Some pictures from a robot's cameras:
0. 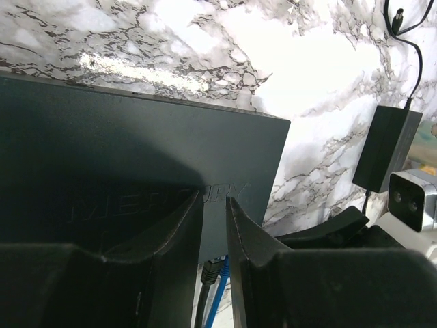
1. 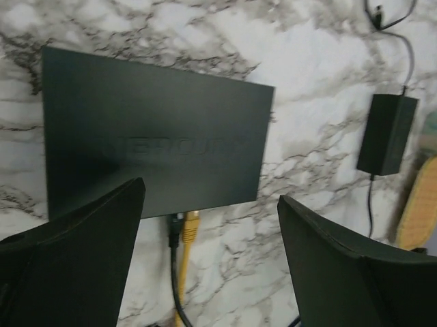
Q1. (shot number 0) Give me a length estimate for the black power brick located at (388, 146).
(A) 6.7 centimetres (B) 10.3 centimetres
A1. B

